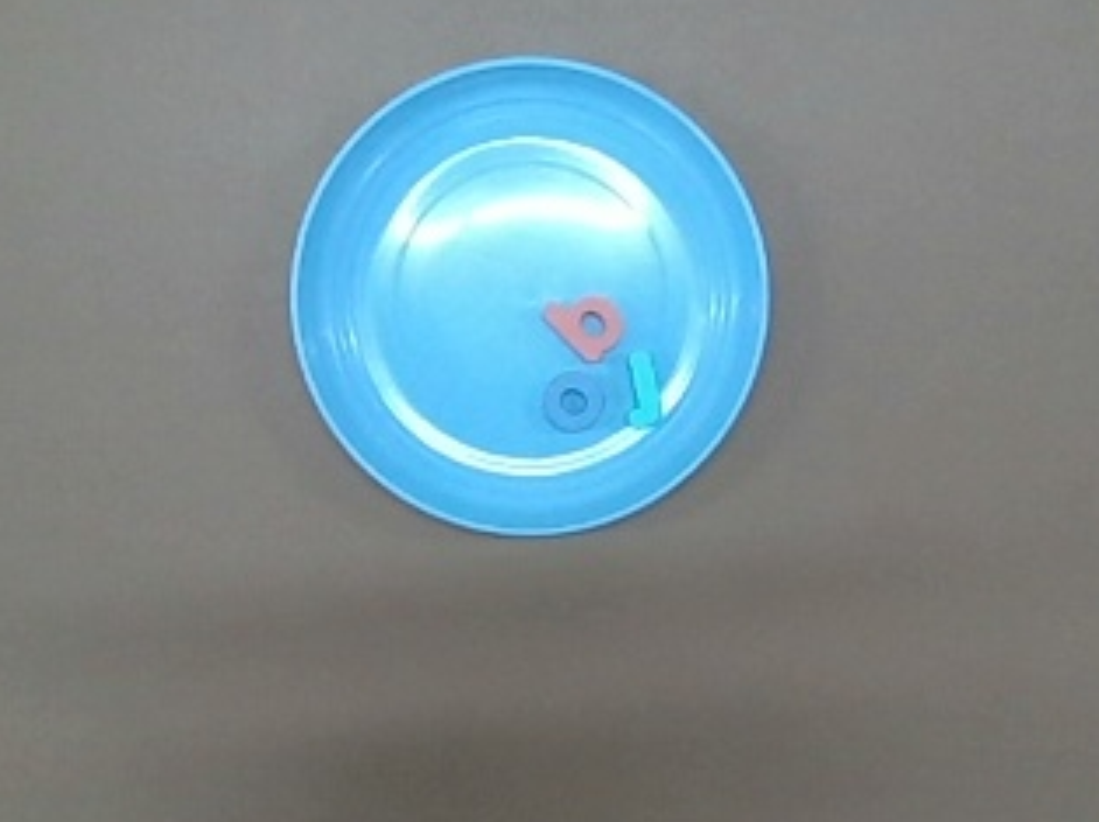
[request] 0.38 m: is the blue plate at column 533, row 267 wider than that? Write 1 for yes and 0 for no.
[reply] 0
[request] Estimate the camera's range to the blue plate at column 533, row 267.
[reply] 57.9 cm.
